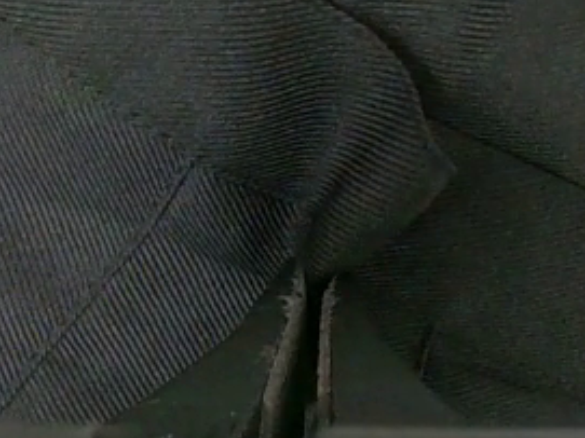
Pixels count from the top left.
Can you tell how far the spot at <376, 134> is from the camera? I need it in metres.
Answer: 0.132
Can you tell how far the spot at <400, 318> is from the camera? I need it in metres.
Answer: 0.145
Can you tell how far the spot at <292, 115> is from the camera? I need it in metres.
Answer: 0.132
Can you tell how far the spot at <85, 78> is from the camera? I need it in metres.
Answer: 0.135
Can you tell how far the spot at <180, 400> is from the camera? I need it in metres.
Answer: 0.089
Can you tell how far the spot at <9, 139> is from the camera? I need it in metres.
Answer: 0.138
